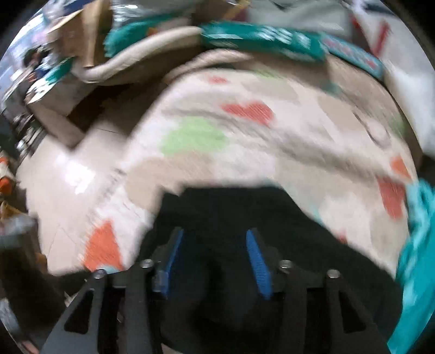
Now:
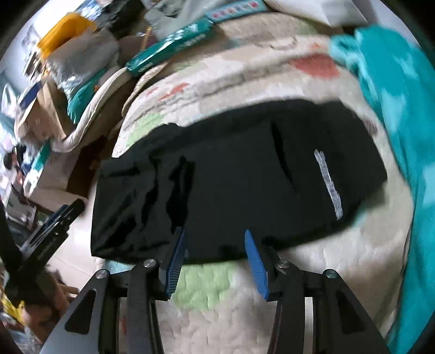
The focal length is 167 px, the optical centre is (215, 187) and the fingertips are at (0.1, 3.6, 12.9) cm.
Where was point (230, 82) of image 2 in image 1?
[320, 157]
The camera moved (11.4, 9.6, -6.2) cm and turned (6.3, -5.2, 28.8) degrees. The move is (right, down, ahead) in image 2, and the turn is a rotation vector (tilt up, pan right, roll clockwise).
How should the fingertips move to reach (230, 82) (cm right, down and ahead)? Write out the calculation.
Same point in image 1: (320, 157)
Lens distortion: too large to triangulate
Estimated depth ≈ 26.4 cm
Right of the camera ≈ 2.8 cm
Down from the camera ≈ -19.3 cm
From the fingertips = (right, down, depth) − fingertips = (2.8, -19.3, 26.4) − (0.1, 3.6, 12.9) = (2.7, -22.9, 13.5) cm
Between the fingers? no
